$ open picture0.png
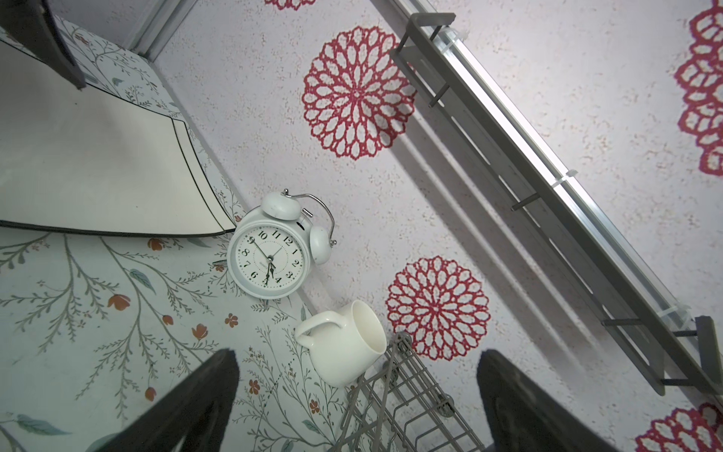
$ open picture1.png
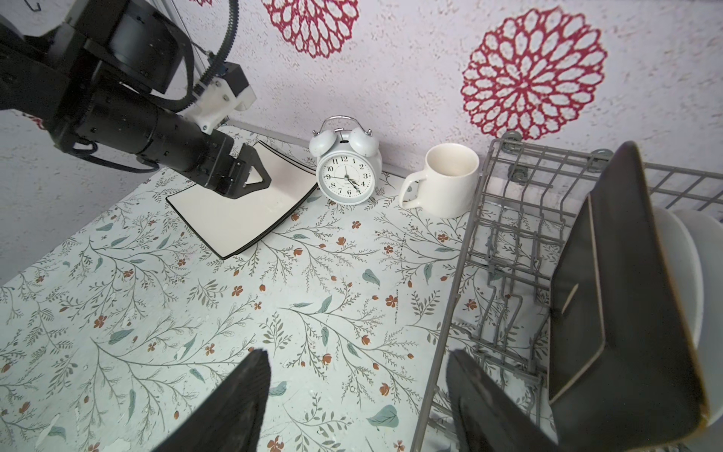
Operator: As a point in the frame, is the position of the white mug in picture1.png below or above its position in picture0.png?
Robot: above
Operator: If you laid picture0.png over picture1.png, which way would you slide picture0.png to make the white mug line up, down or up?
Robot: up
